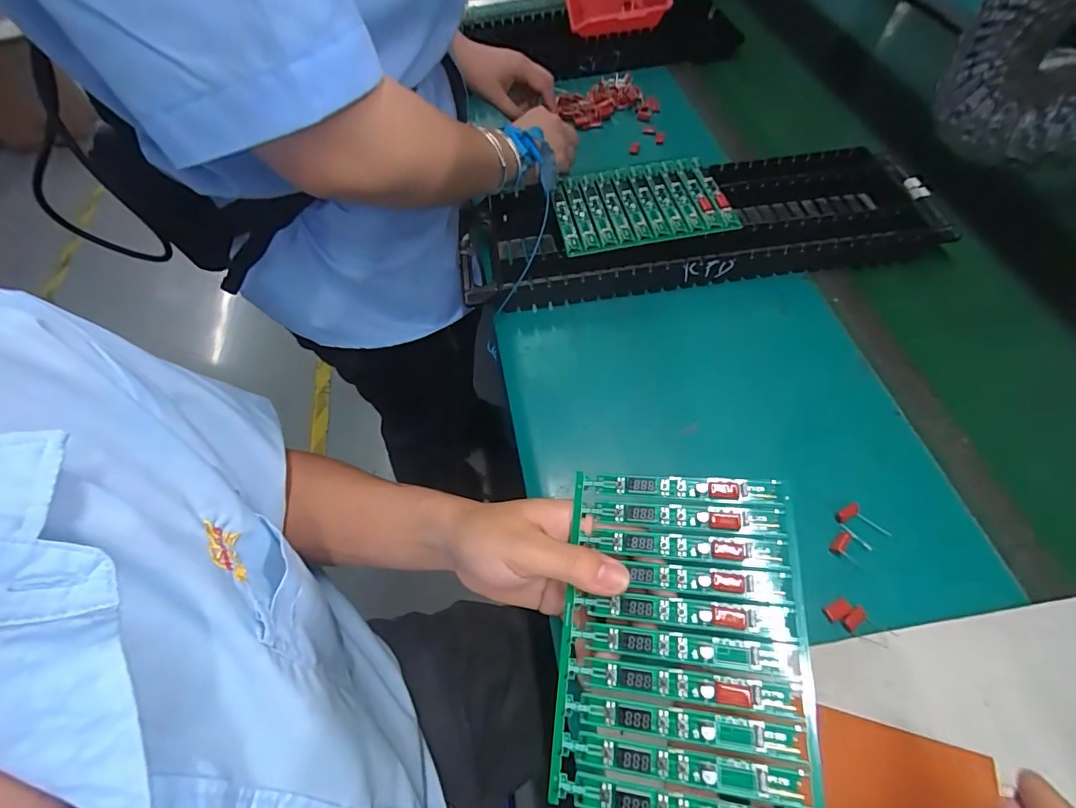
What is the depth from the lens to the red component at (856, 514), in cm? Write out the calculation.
Edges: (849, 502), (888, 537)
True size across the view ≈ 3.6 cm
Size in the image = √((888 − 849)² + (537 − 502)²) = 52 px
Focal length ≈ 480 px
Distance = focal length × true size / size in the image = 480 × 3.6 / 52 = 33.2 cm
